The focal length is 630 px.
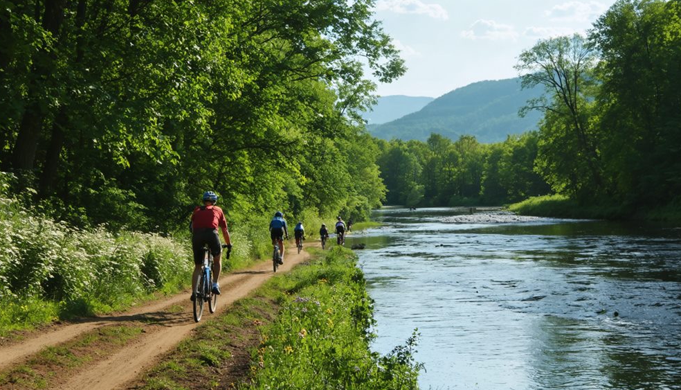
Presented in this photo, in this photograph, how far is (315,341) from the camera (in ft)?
33.0

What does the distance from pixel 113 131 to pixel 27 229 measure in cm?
293

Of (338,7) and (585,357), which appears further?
(338,7)

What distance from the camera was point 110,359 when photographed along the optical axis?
8.86m

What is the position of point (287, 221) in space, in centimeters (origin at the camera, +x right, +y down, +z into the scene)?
(-349, 174, 4130)

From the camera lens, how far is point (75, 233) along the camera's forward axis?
1344 centimetres

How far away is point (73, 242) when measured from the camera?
1265 centimetres

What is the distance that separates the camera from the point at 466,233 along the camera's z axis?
5098 centimetres

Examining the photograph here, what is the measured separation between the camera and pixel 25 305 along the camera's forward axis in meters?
10.3

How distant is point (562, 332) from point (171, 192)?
13.3 meters

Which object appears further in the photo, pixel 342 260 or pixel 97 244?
pixel 342 260

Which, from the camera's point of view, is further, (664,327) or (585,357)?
(664,327)

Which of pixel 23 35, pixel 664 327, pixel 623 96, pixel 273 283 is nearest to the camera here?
pixel 23 35

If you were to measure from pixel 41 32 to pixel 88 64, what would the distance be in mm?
2473

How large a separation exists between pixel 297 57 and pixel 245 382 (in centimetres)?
2058

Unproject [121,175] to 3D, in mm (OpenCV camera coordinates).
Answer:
(-7195, -636, 20538)

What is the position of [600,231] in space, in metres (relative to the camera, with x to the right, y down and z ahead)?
(18.36, 2.54, 44.28)

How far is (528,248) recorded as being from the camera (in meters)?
35.4

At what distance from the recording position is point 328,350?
9.28m

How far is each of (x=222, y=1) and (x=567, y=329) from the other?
43.8ft

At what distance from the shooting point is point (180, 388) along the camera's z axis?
7.81 metres

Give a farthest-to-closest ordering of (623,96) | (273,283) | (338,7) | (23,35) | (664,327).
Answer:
(623,96), (338,7), (273,283), (664,327), (23,35)

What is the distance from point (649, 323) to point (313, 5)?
15851 mm
